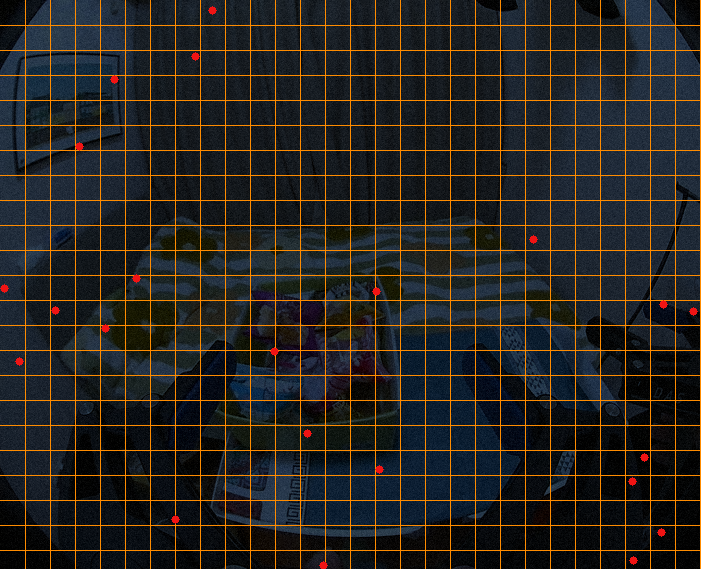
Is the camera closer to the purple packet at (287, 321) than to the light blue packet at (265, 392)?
no
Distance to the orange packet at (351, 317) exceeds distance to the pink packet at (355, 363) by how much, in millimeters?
approximately 89 millimeters
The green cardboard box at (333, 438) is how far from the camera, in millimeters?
approximately 339 millimeters
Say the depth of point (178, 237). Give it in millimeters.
approximately 1277 millimeters
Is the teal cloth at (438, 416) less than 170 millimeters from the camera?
no
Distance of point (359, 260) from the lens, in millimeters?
approximately 1271 millimeters
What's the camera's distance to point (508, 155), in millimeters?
approximately 1419 millimeters
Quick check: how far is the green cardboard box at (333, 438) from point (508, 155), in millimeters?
approximately 1816 millimeters
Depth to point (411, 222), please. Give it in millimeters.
approximately 1656 millimeters
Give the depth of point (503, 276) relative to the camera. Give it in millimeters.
approximately 1128 millimeters
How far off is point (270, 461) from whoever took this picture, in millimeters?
approximately 360 millimeters
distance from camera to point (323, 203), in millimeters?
approximately 1666 millimeters
